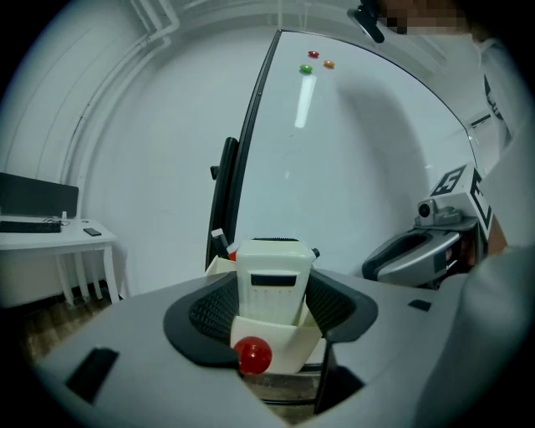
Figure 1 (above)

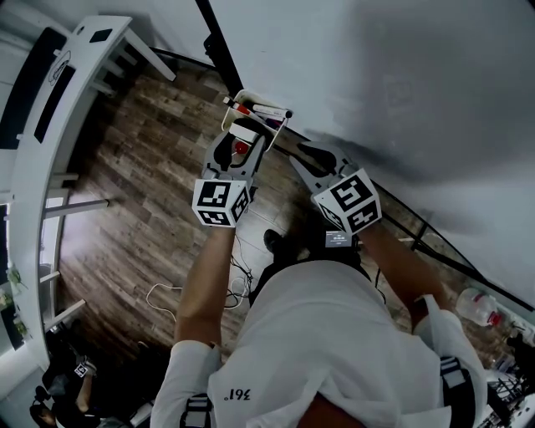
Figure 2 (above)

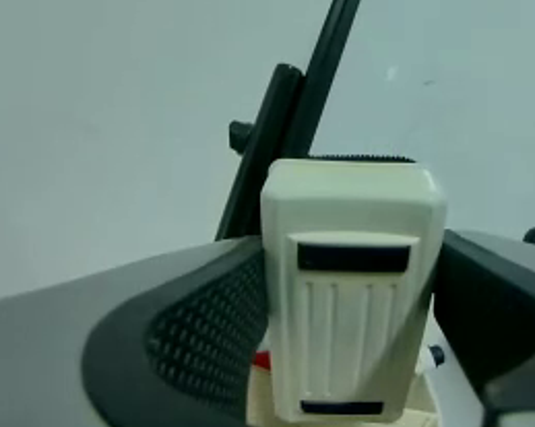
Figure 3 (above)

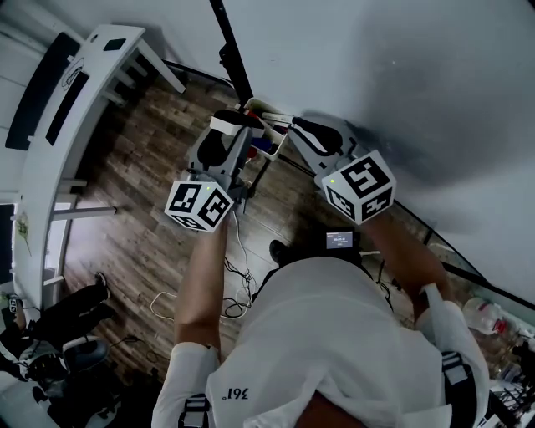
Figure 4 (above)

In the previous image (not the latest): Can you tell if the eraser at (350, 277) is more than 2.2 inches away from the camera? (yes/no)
Yes.
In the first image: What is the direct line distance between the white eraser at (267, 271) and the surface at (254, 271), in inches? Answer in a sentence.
The distance separating the white eraser at (267, 271) and the surface at (254, 271) is roughly 0.4 inches.
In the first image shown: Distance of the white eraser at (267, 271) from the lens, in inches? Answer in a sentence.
Looking through the camera, the white eraser at (267, 271) is about 3.1 inches away.
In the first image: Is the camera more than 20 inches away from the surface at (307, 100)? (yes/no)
No.
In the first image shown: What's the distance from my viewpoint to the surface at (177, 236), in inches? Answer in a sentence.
The distance from the camera to the surface at (177, 236) is 7.8 inches.
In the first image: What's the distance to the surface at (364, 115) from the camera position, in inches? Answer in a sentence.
The distance from the camera to the surface at (364, 115) is 7.2 inches.
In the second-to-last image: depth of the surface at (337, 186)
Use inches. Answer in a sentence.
In camera coordinates, the surface at (337, 186) has a depth of 3.4 inches.
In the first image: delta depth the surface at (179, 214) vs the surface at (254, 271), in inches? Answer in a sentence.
The distance from the camera to the surface at (179, 214) exceeds that to the surface at (254, 271) by 4.7 inches.
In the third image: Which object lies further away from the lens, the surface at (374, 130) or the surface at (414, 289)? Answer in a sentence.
Checking the surface at (374, 130) against the surface at (414, 289), the farther from the camera turns out to be the surface at (374, 130).
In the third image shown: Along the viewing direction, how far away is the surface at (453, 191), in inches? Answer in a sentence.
The surface at (453, 191) is at a depth of 7.5 inches.
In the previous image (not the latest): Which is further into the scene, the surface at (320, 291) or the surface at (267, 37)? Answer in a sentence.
Between the surface at (320, 291) and the surface at (267, 37), the one lying at greater depth is the surface at (267, 37).
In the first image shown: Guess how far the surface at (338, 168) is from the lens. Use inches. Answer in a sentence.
From the lens, the surface at (338, 168) is about 7.2 inches away.
